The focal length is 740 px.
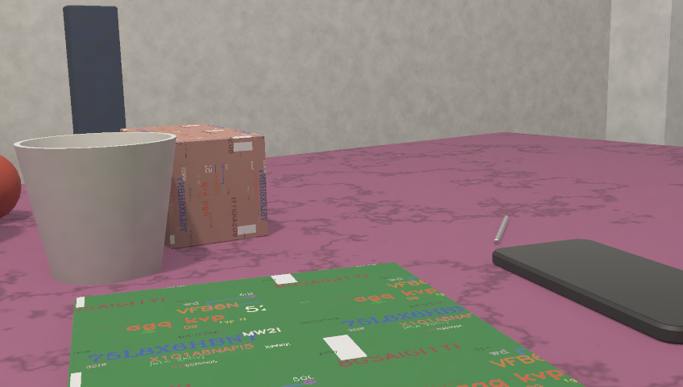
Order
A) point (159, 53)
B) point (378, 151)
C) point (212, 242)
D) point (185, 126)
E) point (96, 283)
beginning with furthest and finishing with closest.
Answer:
point (159, 53) > point (378, 151) > point (185, 126) > point (212, 242) > point (96, 283)

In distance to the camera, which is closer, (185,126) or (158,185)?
(158,185)

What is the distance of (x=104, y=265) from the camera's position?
419 mm

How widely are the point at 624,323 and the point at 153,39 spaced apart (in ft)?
9.76

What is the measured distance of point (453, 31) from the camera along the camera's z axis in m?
3.78

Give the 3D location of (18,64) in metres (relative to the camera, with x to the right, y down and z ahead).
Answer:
(-1.246, -0.499, 2.855)

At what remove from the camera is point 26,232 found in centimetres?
56.0

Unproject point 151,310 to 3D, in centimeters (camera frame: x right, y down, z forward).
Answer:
(-8.9, 5.5, 34.5)

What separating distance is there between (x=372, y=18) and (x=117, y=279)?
10.707 feet

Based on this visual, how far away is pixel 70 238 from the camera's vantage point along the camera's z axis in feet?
1.35

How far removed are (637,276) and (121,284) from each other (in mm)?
283

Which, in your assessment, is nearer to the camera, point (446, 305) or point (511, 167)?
point (446, 305)

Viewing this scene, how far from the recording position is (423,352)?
288mm

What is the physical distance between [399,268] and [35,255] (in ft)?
0.82

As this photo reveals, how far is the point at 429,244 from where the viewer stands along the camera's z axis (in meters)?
0.50

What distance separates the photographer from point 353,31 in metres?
3.52

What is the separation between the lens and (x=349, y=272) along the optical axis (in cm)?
40.1
